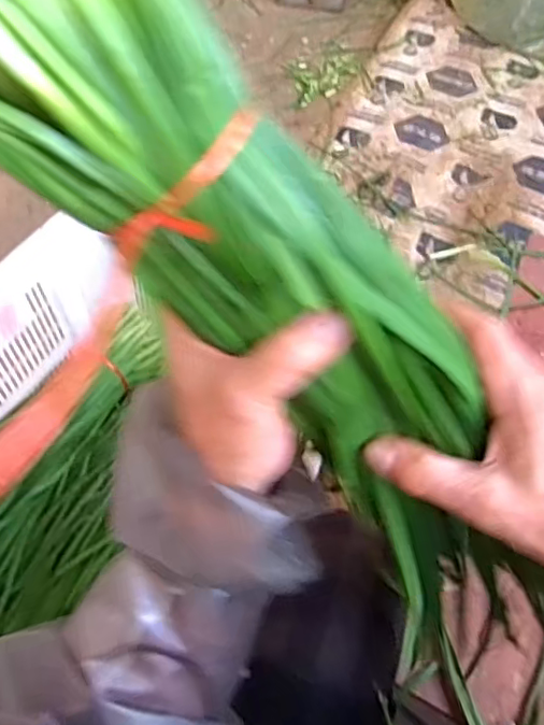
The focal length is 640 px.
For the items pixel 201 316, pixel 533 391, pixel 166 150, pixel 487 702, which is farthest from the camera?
pixel 487 702

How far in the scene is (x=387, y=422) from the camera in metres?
0.324

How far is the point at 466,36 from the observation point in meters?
1.831

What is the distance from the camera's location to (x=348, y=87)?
1663 mm

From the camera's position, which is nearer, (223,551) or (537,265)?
(223,551)

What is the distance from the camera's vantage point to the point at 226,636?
1.155 ft

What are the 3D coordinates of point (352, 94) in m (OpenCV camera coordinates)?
(0.206, -0.715, 1.636)

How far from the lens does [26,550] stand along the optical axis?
32.87 inches

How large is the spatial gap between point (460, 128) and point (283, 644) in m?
1.425

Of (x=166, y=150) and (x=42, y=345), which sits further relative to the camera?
(x=42, y=345)

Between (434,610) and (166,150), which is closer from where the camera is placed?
(166,150)

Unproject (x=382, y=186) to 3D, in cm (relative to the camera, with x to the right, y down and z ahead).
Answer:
(24.2, -40.3, 141.9)

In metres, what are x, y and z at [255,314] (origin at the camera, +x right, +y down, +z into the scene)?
(-0.008, -0.022, 0.268)

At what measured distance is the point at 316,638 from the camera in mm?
484

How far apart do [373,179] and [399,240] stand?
17.7 cm

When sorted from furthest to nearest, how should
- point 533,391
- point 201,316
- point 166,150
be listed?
point 533,391
point 201,316
point 166,150

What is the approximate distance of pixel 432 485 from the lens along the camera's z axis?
0.315 metres

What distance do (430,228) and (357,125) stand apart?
360mm

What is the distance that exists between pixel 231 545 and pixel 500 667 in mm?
405

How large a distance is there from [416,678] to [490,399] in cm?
37.3

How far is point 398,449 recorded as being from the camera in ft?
1.055

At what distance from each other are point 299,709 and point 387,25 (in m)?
1.937

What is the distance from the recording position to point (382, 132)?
1.520 meters
